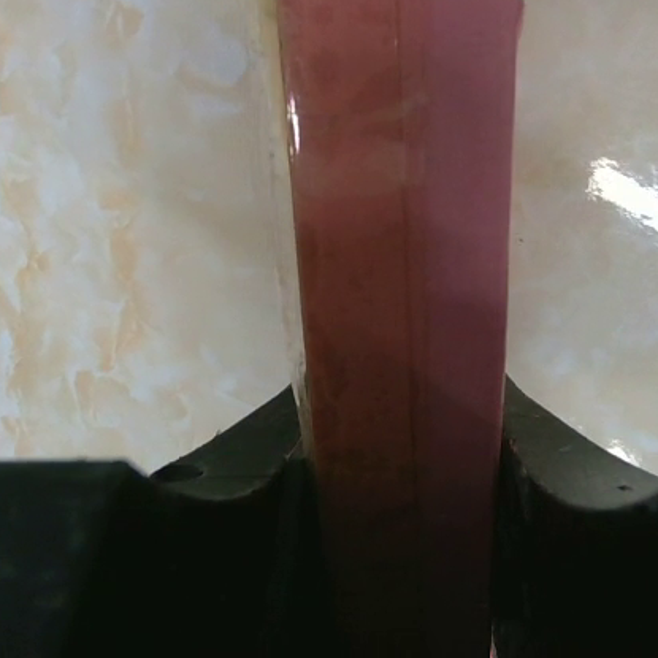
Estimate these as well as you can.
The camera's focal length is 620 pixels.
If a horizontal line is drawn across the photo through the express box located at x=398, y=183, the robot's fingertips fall below it.
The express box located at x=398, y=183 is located 9 cm from the end effector's fingertips.
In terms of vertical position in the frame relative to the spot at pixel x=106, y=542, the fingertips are further up.
